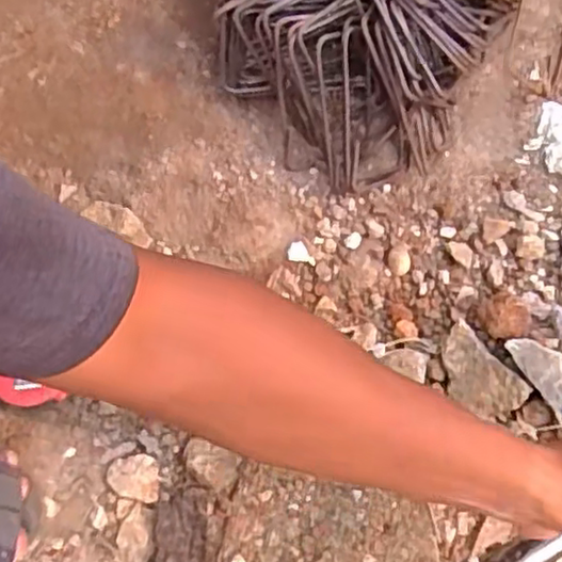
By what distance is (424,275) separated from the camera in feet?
2.092

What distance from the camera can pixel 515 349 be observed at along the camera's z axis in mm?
572

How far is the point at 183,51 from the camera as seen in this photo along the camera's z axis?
2.150 feet

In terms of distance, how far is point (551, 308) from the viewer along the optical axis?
0.604m

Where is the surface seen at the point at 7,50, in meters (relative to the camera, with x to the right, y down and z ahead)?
(-0.260, -0.223, 0.671)

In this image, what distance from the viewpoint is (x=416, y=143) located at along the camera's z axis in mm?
626

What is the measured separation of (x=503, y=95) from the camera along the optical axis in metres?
0.661

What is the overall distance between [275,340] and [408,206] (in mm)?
312

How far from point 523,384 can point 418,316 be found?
0.107 m

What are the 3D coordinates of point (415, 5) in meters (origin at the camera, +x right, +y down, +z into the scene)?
(0.109, -0.225, 0.540)

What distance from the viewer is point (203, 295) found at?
0.371 meters

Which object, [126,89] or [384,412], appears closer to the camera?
[384,412]

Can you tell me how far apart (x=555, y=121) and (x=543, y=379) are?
24.5 centimetres

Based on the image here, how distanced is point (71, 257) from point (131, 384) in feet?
0.273

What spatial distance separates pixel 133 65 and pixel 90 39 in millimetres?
50

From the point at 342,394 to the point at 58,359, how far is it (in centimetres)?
15.3

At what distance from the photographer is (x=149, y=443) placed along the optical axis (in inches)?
25.16

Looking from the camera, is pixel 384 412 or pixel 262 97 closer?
pixel 384 412

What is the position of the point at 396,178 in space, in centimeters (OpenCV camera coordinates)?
(11.0, -9.9, 65.2)

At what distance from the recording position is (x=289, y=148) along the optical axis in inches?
25.34
